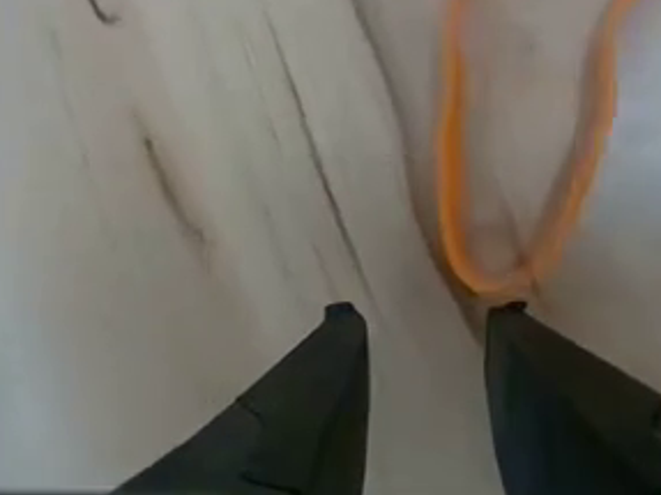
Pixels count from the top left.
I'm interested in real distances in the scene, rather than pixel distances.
The vector from the spot at (x=468, y=206) to the spot at (x=563, y=300) has a length of 2.0 cm.
Measured point to point, the spot at (x=42, y=309) and the spot at (x=470, y=203) are 7.2 cm apart.
The scene depth at the spot at (x=33, y=270) is 12.6 cm.
The range from the camera to the spot at (x=468, y=206) is 11.5 cm.
The spot at (x=42, y=309) is at a depth of 12.6 cm.
Seen from the camera, the spot at (x=563, y=300) lies at a depth of 11.4 cm.
